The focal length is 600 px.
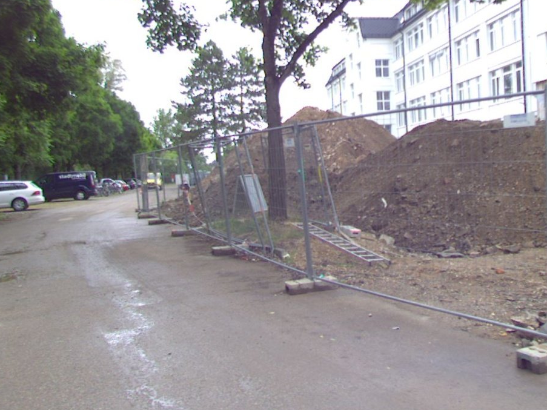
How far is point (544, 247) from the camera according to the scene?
927 centimetres

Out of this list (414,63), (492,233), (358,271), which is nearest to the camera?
(358,271)

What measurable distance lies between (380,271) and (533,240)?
123 inches

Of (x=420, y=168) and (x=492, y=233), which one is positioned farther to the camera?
(x=420, y=168)

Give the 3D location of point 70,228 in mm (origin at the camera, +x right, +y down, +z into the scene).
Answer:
(-5617, 622, 17609)

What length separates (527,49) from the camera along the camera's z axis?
1649 inches

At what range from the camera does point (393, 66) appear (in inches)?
2840

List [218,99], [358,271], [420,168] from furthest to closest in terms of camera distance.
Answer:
[218,99] > [420,168] > [358,271]

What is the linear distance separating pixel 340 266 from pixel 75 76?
52.8 feet

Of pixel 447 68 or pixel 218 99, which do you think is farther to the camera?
pixel 218 99

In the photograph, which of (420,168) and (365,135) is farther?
(365,135)

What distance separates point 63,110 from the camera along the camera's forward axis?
24103mm

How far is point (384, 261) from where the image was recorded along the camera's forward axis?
8.78 metres

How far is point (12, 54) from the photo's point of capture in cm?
1976

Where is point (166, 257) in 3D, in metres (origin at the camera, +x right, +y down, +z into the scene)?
(-1.81, 0.87, 10.73)

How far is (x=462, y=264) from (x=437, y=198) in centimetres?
401

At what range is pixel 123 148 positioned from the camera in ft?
263

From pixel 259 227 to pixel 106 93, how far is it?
73.3 meters

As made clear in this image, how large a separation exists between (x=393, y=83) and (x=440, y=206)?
2517 inches

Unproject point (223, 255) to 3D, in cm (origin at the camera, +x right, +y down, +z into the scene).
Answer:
(-82, 83, 1047)

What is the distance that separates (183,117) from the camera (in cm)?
7296

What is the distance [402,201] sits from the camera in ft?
40.9

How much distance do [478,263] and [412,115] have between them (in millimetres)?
62307
